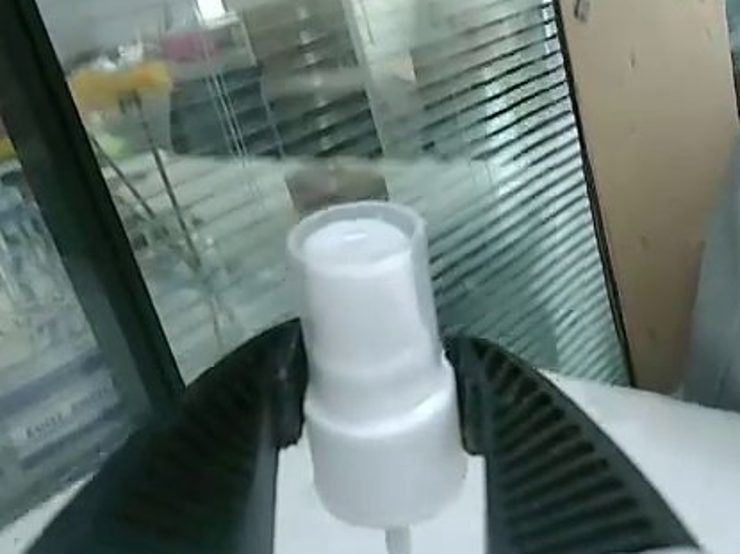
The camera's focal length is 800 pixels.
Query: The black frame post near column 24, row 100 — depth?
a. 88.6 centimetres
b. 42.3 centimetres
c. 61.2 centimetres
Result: c
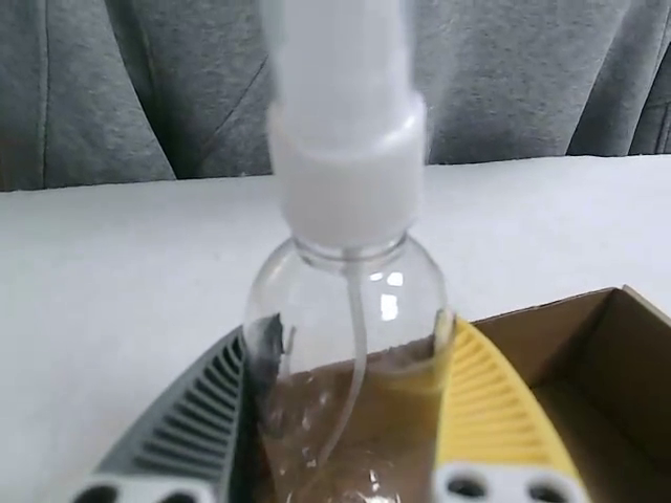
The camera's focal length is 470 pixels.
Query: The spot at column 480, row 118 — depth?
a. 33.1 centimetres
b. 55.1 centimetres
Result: a
